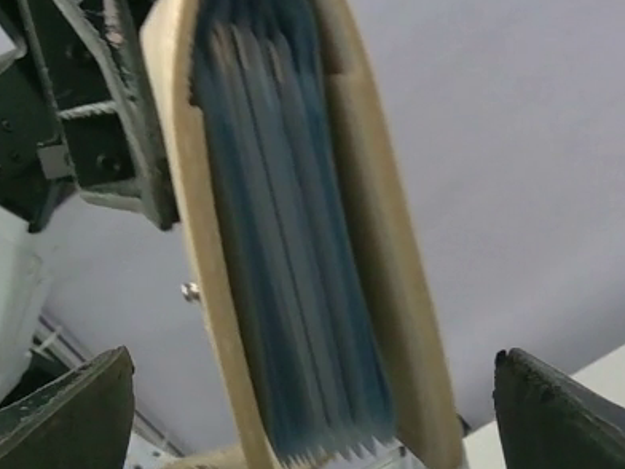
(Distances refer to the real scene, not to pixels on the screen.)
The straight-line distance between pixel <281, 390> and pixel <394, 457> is 73.7 centimetres.
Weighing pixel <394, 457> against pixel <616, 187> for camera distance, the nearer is pixel <616, 187>.
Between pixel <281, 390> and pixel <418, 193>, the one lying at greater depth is pixel <418, 193>.
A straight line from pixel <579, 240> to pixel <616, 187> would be 6.1 centimetres long.
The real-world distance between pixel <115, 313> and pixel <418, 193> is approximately 34.5 centimetres.
